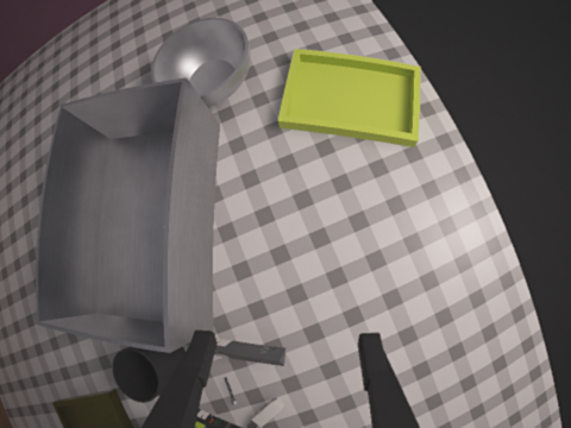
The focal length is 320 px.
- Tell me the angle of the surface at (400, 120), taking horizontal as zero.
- Approx. 0 deg.
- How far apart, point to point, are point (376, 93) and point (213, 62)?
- Approx. 8.3 in.
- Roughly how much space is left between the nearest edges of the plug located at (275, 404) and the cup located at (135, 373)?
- Approx. 3.5 in.
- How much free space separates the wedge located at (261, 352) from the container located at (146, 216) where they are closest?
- Approx. 0.3 in.
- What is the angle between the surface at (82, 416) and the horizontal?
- Approx. 0 deg.
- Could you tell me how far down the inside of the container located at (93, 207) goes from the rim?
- Approx. 4.0 in.
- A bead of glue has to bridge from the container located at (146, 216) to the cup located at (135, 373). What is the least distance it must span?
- Approx. 0.5 in.
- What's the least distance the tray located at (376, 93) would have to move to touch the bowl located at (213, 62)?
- Approx. 1.8 in.
